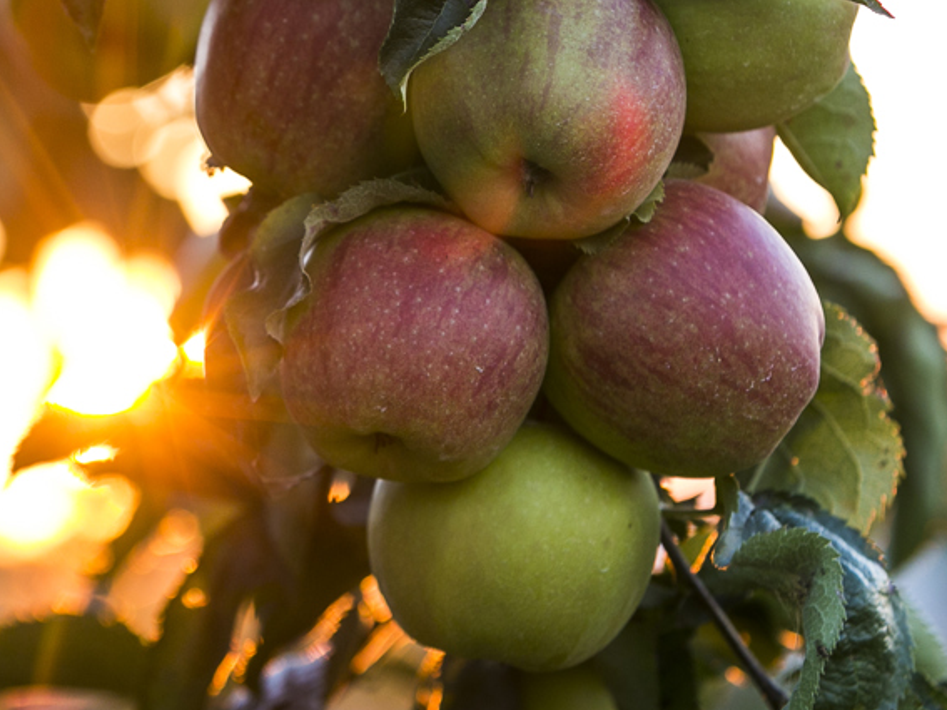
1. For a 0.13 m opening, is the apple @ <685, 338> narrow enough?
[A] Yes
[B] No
[A] Yes
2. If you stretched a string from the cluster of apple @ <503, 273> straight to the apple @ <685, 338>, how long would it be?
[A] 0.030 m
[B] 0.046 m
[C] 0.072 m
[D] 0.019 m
[B] 0.046 m
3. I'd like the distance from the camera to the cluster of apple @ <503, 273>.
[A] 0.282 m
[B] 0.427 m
[B] 0.427 m
